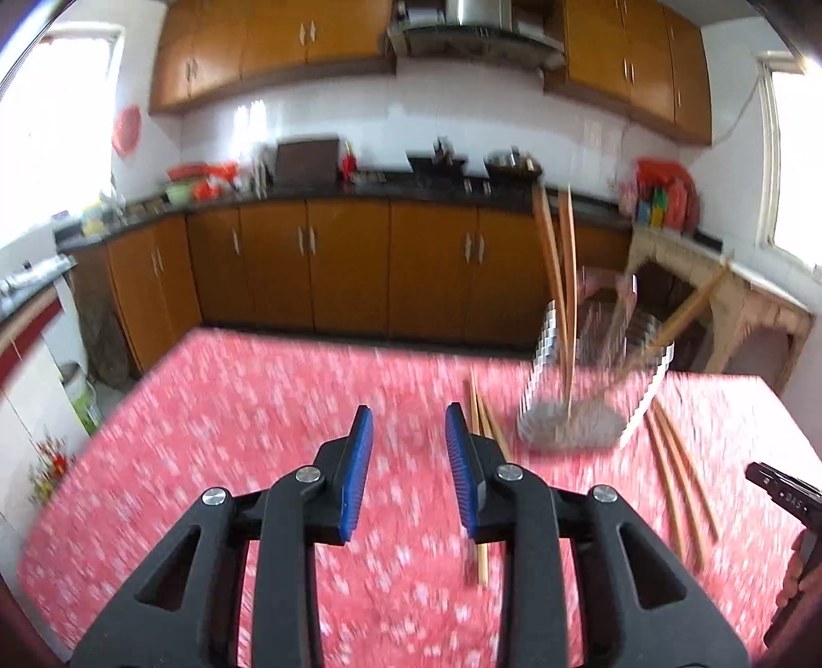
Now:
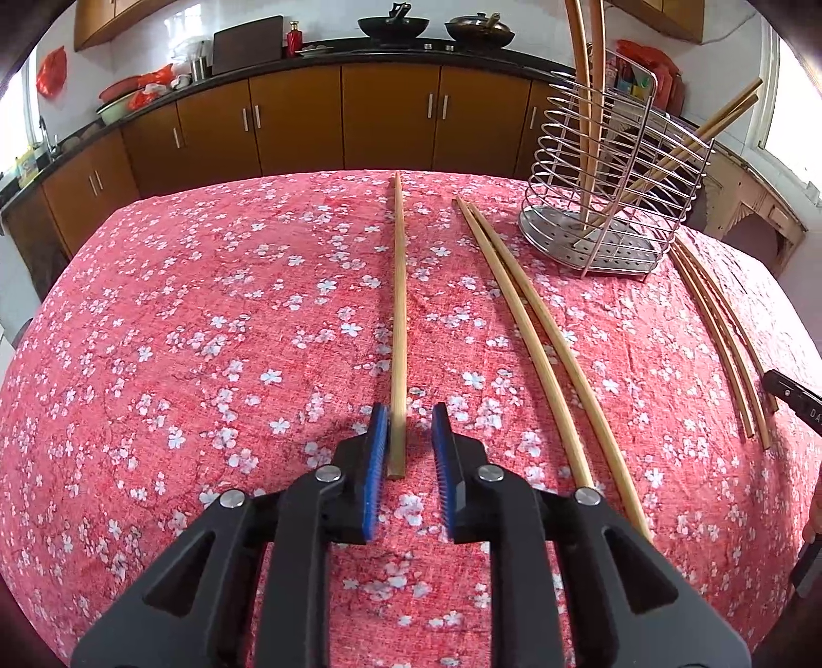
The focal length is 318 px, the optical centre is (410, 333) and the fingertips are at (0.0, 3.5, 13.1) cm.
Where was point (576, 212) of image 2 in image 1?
[561, 404]
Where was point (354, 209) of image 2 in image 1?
[401, 402]
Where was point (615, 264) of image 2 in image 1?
[586, 442]
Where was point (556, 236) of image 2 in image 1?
[542, 428]
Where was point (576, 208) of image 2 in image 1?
[561, 400]
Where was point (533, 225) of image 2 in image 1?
[526, 420]
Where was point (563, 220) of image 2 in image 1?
[549, 413]
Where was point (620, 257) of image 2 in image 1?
[591, 435]
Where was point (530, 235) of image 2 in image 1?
[523, 428]
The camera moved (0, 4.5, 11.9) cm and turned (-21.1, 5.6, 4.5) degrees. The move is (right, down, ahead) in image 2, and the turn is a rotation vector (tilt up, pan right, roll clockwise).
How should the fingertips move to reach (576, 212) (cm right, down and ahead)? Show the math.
Match in image 1: (561, 404)
Lens distortion: too large to triangulate
Depth: about 24.9 cm
Right of the camera: about 15.4 cm
Down from the camera: about -11.2 cm
From the fingertips = (right, down, depth) - fingertips = (15.4, -11.2, 24.9) - (0.0, 3.5, 13.1) = (15.4, -14.7, 11.8) cm
If I closed now, would that point be between the fingertips? no
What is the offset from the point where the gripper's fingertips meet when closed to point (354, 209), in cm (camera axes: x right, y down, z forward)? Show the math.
Match in image 1: (401, 402)
Lens distortion: too large to triangulate
Depth: about 23.8 cm
Right of the camera: about -4.5 cm
Down from the camera: about -10.0 cm
From the fingertips = (right, down, depth) - fingertips = (-4.5, -10.0, 23.8) - (0.0, 3.5, 13.1) = (-4.5, -13.5, 10.7) cm
If I closed now, would that point be between the fingertips? no
